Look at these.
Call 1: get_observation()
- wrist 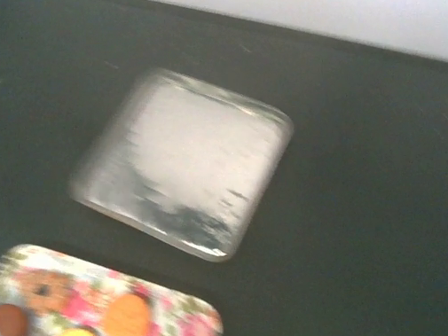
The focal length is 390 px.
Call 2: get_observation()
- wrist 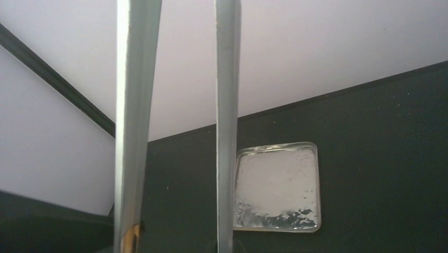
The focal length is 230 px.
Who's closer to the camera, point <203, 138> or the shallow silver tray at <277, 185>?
The shallow silver tray at <277, 185> sits closer.
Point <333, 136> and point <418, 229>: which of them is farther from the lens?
point <333, 136>
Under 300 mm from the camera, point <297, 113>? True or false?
False.
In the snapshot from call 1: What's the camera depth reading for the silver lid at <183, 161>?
It's 414 mm away.
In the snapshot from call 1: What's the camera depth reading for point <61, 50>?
Maybe 516 mm.
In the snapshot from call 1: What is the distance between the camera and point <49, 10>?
Roughly 560 mm.
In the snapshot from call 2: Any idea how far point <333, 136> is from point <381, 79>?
Around 190 mm.
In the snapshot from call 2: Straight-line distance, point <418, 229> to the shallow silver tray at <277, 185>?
About 214 mm.
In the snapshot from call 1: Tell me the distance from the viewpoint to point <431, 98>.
434 mm from the camera.
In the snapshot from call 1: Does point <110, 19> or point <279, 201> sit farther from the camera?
Point <110, 19>, by depth.
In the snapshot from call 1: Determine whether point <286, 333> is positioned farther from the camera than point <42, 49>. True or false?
False.
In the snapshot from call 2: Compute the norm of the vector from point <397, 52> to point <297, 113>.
My estimate is 235 mm.
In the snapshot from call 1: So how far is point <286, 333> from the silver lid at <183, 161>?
Approximately 198 mm.
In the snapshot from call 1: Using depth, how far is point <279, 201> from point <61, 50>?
Best guess: 359 mm.
